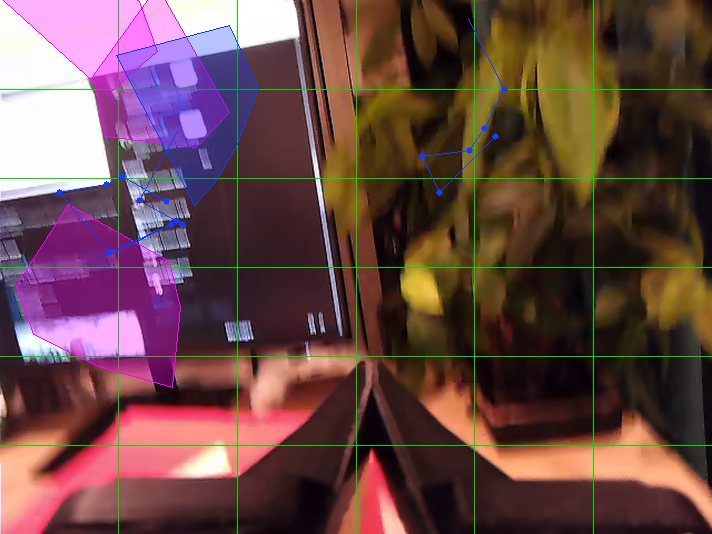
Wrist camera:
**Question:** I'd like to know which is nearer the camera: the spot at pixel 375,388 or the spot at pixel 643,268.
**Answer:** The spot at pixel 375,388

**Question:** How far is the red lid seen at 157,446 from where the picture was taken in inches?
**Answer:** Approximately 14.4 inches

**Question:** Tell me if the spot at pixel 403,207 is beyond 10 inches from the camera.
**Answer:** Yes

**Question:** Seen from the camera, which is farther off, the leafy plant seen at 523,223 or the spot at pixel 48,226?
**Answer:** The spot at pixel 48,226

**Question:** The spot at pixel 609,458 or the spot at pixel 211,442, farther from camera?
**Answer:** The spot at pixel 609,458

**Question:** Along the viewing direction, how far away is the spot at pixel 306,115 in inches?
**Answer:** Approximately 18.0 inches

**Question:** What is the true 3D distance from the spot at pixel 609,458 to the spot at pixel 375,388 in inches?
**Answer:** Approximately 16.3 inches

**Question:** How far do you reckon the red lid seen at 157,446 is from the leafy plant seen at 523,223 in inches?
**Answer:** Approximately 12.8 inches

